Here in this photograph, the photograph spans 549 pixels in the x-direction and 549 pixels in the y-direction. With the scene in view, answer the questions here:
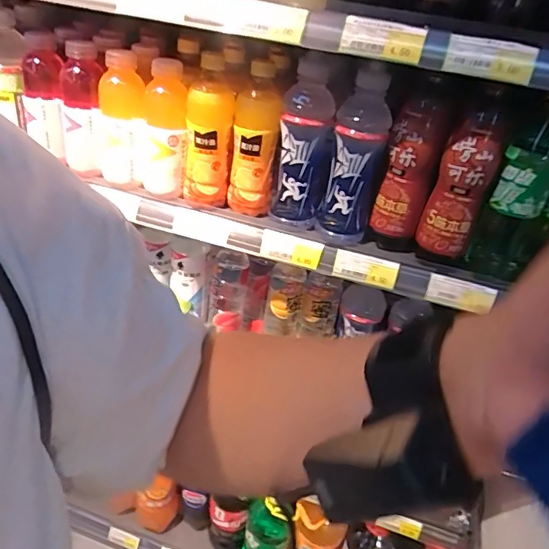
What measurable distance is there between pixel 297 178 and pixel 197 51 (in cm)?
23.2

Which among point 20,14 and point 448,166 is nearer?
point 448,166

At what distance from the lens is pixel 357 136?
1.892ft

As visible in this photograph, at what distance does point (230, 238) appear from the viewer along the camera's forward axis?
68.0cm

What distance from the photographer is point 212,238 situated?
69.5 centimetres

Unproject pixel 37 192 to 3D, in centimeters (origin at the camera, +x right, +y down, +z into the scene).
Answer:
(-9.5, -3.3, 19.0)

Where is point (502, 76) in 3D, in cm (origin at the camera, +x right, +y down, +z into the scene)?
(22.3, -19.4, 46.4)

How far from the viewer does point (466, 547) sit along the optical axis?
915 mm

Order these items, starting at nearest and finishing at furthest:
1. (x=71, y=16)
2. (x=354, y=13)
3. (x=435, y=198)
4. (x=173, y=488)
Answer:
(x=354, y=13)
(x=435, y=198)
(x=71, y=16)
(x=173, y=488)

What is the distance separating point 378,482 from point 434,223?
19.23 inches

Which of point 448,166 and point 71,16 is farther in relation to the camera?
point 71,16

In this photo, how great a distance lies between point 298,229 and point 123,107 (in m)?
0.297

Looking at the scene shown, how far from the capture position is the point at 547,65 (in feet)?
1.466

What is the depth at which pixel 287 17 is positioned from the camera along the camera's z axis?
0.496 metres

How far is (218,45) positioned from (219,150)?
13.9 cm

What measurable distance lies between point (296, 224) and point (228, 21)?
269 millimetres

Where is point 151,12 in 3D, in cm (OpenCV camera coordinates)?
(-14.0, -29.9, 54.2)

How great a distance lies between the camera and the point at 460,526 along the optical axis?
3.002 ft

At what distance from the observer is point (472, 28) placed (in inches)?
18.03

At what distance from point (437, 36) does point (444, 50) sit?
1.6 cm

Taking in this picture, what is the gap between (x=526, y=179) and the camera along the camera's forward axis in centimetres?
53.5

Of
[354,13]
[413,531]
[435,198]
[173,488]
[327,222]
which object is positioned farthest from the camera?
[173,488]

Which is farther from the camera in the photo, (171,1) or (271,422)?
(171,1)
